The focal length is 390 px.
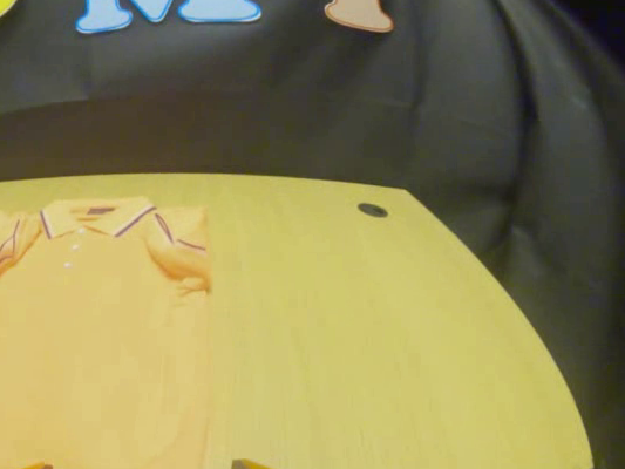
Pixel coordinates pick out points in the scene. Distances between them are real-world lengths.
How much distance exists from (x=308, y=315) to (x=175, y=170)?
0.49m

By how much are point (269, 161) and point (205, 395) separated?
59.0 centimetres

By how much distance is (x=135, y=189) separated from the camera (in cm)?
60.1

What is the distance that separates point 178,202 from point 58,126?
328mm

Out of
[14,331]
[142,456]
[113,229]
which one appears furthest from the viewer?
[113,229]

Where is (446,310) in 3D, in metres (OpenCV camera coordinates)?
(0.171, 0.089, 0.434)

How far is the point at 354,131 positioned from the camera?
0.77m

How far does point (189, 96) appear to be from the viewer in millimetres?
653

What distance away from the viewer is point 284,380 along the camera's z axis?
0.922 feet

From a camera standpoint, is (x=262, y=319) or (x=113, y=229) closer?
(x=262, y=319)

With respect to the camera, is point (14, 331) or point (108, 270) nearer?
point (14, 331)

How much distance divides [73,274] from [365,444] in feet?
1.14

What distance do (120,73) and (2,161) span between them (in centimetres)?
33.0

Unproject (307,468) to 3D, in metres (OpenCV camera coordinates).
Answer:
(0.013, 0.172, 0.211)

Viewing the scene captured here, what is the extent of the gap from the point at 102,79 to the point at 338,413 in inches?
28.03

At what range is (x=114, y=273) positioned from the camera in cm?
35.5

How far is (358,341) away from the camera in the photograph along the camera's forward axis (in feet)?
1.14

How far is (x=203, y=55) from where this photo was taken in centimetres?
62.8

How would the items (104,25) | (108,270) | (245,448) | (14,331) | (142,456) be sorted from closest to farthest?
(142,456) → (245,448) → (14,331) → (108,270) → (104,25)

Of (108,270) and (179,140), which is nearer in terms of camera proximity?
(108,270)

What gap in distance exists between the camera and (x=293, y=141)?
749mm

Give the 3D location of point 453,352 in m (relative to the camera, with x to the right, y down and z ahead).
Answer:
(0.161, 0.123, 0.366)

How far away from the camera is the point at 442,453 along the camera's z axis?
24.8 centimetres
